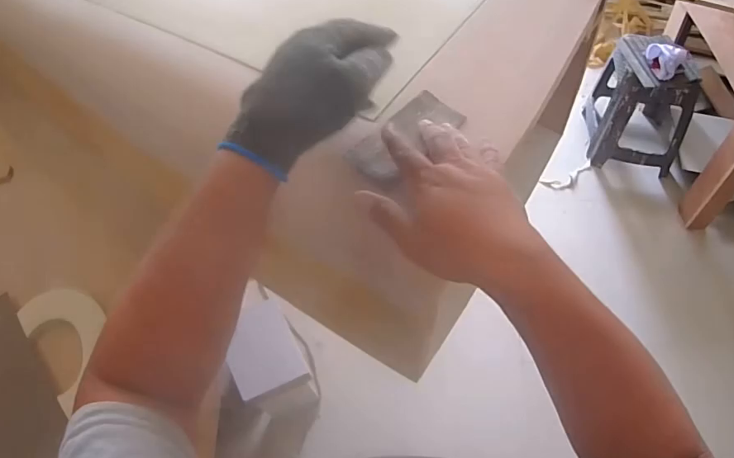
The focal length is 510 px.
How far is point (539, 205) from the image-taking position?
1785mm

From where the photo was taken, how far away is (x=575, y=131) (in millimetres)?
1870

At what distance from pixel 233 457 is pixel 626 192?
1.656 meters

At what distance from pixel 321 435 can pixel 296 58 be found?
130.0 cm

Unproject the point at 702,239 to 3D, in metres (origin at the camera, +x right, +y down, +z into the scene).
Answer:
(1.329, 0.057, 1.696)

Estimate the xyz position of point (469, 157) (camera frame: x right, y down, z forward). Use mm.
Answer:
(82, -58, 401)

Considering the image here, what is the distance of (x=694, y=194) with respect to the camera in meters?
1.644

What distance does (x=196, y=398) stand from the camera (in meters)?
0.379

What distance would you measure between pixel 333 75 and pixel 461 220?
0.138m

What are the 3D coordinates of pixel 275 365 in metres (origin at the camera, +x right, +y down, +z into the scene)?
(-0.229, 0.341, 1.220)

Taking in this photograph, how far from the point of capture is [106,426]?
0.286 m

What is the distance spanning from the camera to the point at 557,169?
5.856 ft

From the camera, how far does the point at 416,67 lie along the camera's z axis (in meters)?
0.518

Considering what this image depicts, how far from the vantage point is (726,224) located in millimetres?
1637

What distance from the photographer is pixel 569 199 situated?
1776mm
